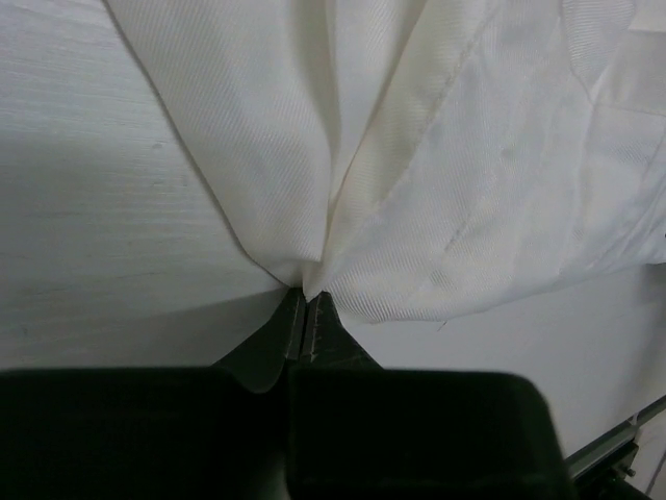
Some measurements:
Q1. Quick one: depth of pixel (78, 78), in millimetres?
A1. 93 millimetres.

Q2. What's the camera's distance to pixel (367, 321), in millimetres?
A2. 166 millimetres.

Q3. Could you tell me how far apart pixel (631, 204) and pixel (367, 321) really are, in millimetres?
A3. 196 millimetres.

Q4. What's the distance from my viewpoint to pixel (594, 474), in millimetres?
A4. 461 millimetres.

